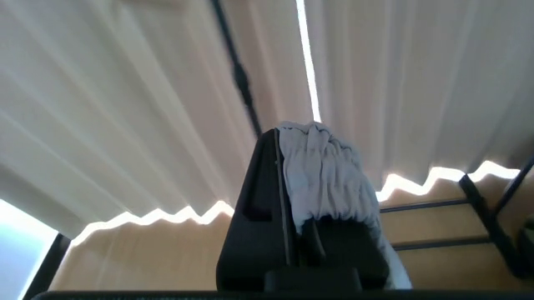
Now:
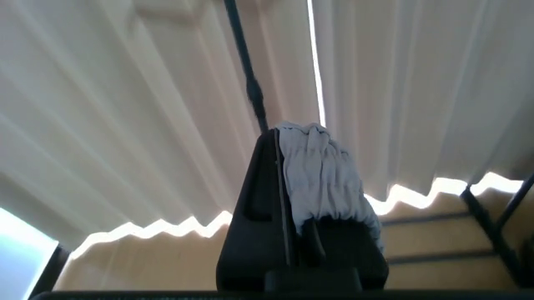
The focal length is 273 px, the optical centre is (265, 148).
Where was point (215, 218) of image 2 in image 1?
[212, 207]
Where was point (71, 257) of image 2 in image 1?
[72, 244]
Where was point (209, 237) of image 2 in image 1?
[207, 224]
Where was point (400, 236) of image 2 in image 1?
[397, 223]
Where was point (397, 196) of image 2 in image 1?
[394, 184]
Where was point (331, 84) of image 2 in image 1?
[324, 70]
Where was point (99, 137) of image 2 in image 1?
[92, 126]
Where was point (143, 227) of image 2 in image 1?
[141, 216]
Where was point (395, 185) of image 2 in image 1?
[392, 174]
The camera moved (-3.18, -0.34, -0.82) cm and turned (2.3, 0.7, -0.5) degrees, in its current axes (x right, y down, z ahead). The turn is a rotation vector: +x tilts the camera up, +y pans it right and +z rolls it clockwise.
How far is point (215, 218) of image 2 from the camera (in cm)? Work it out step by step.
Match in image 1: (212, 207)
Lens distortion: small
Corrected for the turn = (212, 207) rotated by (-2.3, -0.7, 0.5) degrees = (207, 218)
Shift in x = 207 − 215 = -8 px, too small to triangulate
Depth by eye ≈ 130.9 cm
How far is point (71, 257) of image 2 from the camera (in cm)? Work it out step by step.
Match in image 1: (72, 244)
Lens distortion: small
Corrected for the turn = (72, 244) rotated by (-2.3, -0.7, 0.5) degrees = (63, 256)
Shift in x = 63 − 71 = -8 px, too small to triangulate
Depth by eye ≈ 137.0 cm
